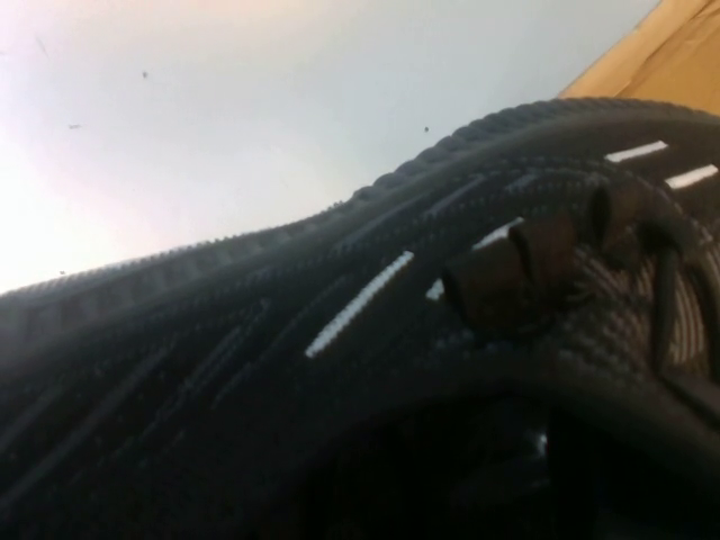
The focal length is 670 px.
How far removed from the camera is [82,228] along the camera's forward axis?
1.286 ft

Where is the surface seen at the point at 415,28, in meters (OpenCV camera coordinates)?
(0.039, -0.151, 0.411)

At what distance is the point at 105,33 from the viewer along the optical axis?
41.6 cm

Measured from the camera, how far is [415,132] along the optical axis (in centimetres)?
39.9

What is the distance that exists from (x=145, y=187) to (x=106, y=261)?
0.049 m

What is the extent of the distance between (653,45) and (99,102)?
1.075ft

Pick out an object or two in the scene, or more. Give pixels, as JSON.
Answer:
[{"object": "shoe", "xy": [371, 339]}]

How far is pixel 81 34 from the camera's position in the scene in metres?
0.416

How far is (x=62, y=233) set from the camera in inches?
15.40

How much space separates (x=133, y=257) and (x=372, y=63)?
0.181 meters

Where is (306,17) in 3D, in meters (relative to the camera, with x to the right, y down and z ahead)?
(-0.027, -0.159, 0.415)

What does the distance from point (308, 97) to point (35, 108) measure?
16.3 cm

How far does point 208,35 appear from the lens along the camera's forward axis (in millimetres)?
414

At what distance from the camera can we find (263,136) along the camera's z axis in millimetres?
401

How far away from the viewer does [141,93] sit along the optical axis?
408mm
